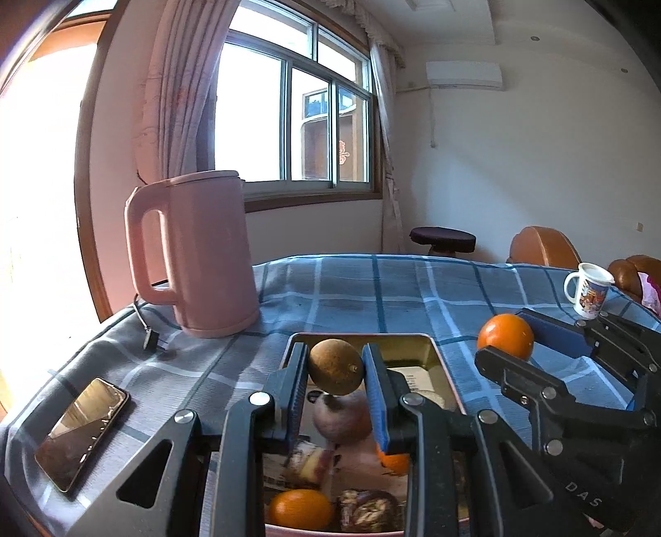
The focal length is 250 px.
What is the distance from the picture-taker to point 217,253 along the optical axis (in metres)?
0.312

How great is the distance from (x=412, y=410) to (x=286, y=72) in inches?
70.03

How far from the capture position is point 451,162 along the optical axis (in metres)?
2.154

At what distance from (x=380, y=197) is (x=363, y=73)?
1369 mm

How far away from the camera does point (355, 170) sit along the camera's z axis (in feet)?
7.253

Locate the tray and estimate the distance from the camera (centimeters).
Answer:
(428, 362), 25.3 centimeters

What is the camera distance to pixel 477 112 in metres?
1.776

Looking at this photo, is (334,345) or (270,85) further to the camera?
(270,85)

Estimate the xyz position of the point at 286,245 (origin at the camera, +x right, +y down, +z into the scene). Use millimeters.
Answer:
(-272, -231, 1467)

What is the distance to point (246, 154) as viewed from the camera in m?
1.197

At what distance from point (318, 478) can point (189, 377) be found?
0.631 ft

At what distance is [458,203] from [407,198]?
0.561 m

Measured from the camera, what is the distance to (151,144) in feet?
2.053

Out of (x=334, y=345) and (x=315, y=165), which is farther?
(x=315, y=165)

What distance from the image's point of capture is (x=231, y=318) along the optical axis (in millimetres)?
339

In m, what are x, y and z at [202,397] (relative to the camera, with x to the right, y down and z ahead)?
(-0.131, 0.113, 0.214)

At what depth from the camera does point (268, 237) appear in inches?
52.71
